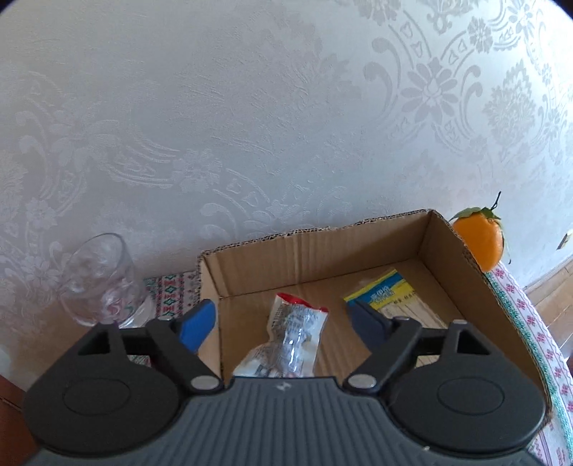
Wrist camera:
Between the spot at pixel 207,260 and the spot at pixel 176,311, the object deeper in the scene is the spot at pixel 176,311.
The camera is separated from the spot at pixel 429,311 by 22.4 cm.
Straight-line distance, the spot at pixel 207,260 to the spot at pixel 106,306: 13.7 cm.
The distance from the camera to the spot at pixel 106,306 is 23.9 cm.
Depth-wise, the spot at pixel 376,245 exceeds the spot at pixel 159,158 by 5.2 cm.
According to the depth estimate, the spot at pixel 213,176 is 24.5 cm from the camera.
